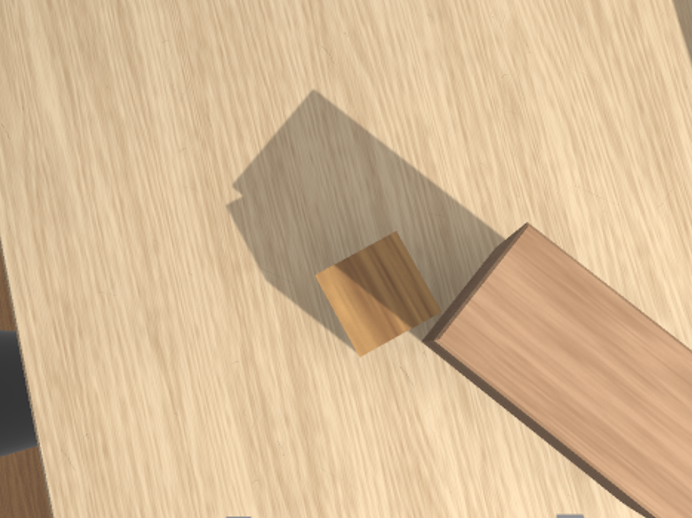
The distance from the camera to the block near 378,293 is 13.3 inches.
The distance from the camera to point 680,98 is 15.2 inches.
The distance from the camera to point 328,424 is 14.7 inches.
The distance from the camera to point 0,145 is 15.5 inches.
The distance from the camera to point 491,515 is 14.4 inches.
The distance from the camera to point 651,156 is 15.1 inches.
